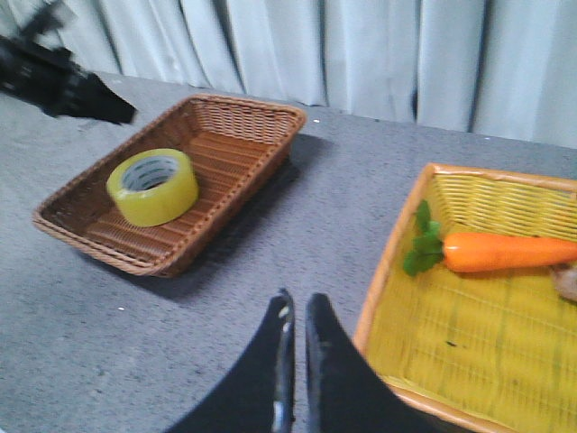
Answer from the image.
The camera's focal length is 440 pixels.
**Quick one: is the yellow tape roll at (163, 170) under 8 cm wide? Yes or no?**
no

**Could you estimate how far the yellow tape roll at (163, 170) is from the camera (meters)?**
0.624

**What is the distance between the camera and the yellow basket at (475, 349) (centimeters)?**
40.1

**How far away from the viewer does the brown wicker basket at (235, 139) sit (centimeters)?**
72.0

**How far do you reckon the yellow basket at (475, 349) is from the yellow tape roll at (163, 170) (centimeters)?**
44.9

